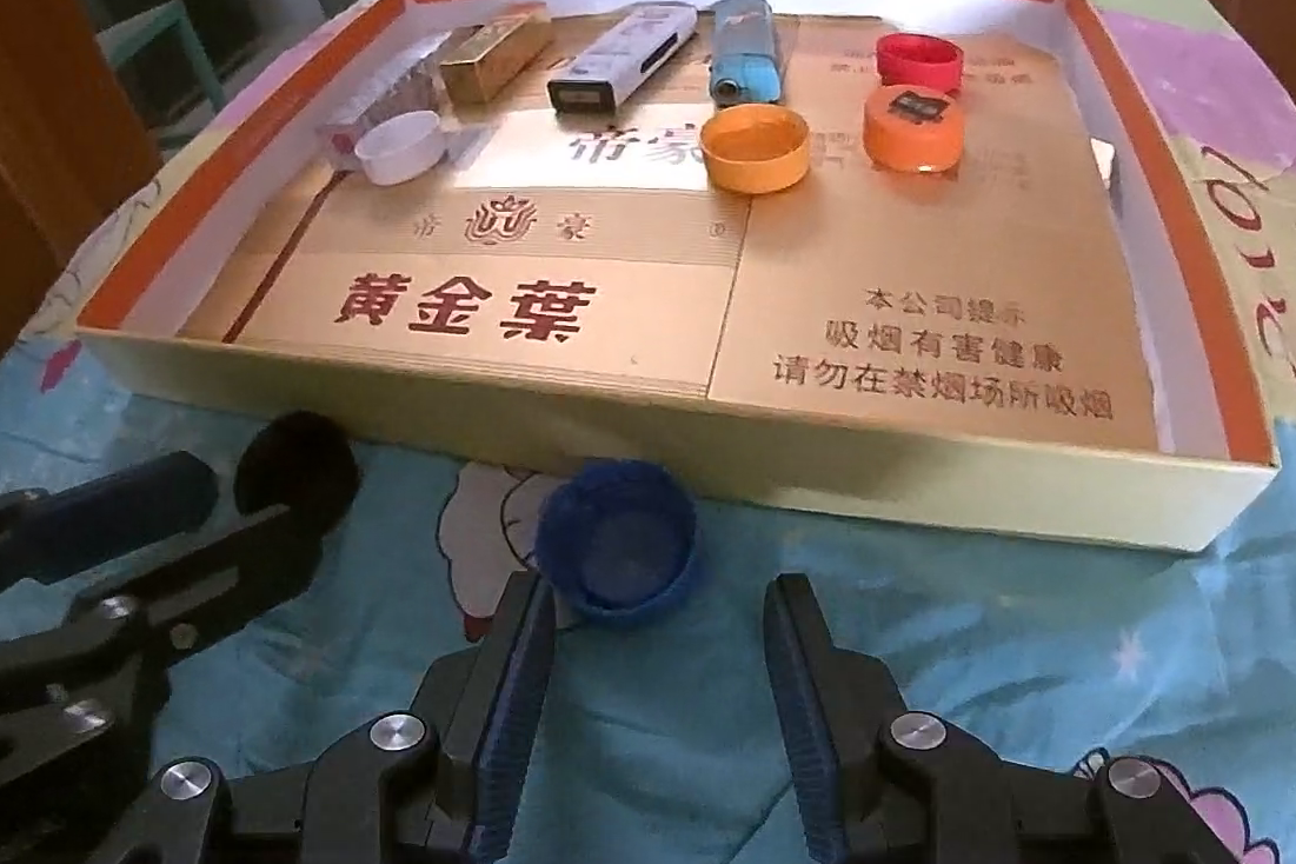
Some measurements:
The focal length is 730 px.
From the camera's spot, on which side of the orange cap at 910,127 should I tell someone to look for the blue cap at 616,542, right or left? left
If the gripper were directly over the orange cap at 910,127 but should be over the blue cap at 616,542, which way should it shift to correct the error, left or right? left
